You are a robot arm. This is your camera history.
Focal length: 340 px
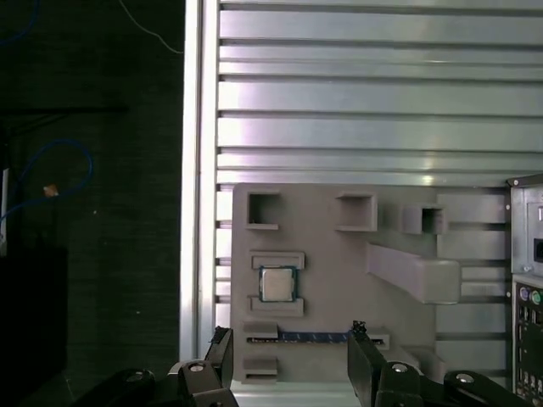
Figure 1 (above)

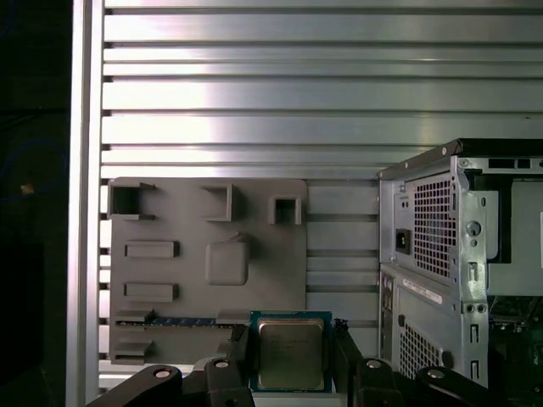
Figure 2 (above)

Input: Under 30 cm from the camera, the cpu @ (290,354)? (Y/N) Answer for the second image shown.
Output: Y
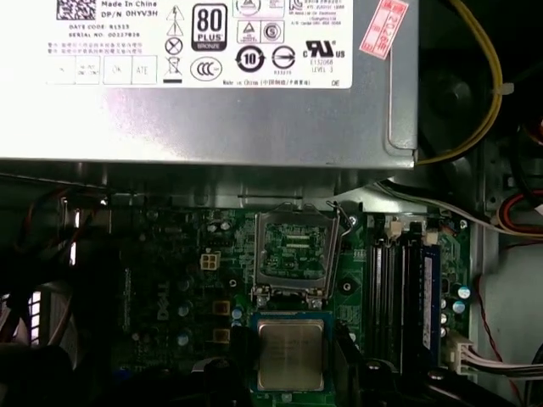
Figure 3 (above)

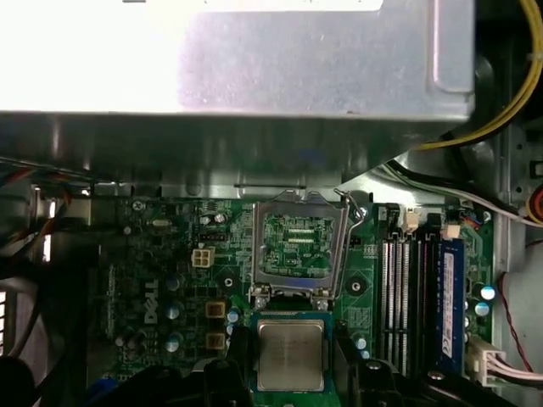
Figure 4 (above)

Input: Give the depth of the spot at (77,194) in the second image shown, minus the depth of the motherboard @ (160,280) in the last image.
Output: 18.0 cm
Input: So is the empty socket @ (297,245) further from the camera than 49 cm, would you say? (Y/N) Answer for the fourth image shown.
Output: N
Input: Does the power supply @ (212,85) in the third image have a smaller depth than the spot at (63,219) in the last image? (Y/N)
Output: Y
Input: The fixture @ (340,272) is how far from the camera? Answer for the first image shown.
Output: 35.4 cm
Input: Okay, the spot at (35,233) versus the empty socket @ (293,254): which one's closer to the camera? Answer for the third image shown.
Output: the spot at (35,233)
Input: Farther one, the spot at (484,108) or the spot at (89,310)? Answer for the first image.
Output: the spot at (89,310)
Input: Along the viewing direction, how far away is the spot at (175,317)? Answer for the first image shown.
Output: 119.6 cm
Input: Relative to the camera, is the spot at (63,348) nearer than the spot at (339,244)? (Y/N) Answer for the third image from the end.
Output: N
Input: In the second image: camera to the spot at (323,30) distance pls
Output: 38.2 cm
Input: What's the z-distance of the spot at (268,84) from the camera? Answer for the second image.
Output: 38.2 cm
